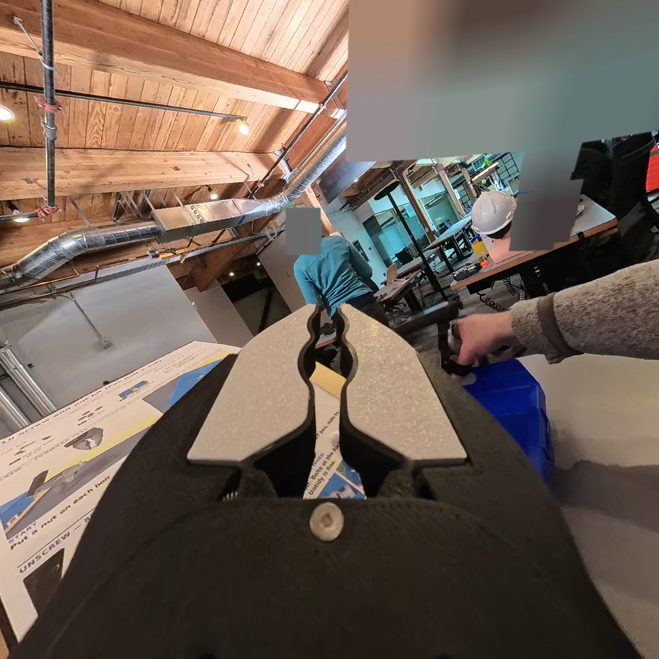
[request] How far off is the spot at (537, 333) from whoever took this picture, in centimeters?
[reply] Around 37.1 centimeters.
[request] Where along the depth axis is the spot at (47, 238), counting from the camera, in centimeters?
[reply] 321.4 centimeters.
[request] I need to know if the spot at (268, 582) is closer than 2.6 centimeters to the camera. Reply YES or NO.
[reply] NO
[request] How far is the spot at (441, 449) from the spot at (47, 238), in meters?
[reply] roughly 4.691 meters
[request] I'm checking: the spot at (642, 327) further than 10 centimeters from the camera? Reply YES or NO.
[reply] YES
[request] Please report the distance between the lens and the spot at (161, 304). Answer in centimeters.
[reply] Roughly 443.8 centimeters from the viewpoint.
